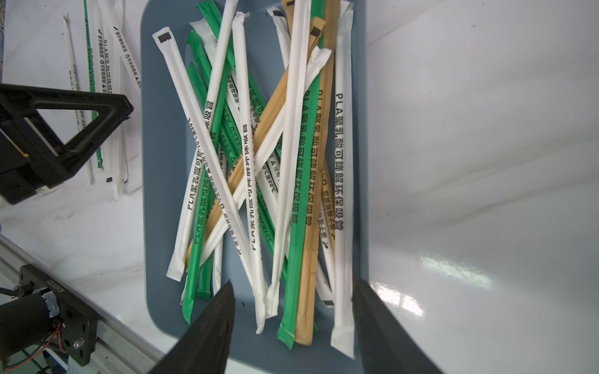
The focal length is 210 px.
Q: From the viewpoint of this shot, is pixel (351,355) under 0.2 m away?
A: yes
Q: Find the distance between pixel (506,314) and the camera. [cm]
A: 12.7 cm
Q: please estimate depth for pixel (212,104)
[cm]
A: 16.8 cm
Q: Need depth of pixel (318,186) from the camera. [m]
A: 0.149 m
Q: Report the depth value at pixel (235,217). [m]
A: 0.165 m
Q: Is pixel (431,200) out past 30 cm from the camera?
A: no
